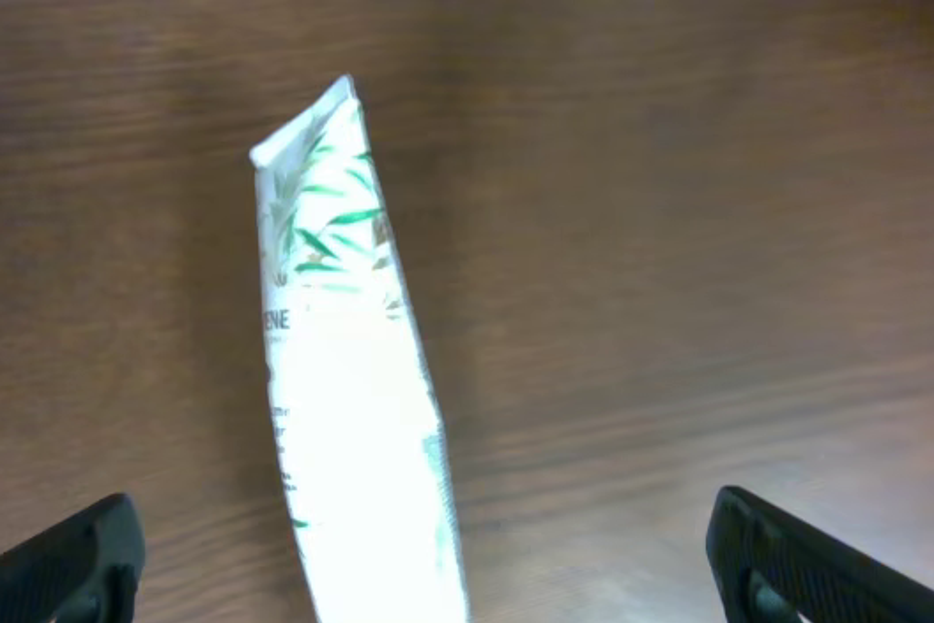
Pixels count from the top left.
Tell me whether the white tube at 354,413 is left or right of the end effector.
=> Left, that's it.
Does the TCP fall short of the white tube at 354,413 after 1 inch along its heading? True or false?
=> true
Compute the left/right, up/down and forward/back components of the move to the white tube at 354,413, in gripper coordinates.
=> Move 2.3 cm to the left, 3.3 cm down and 7.7 cm forward.
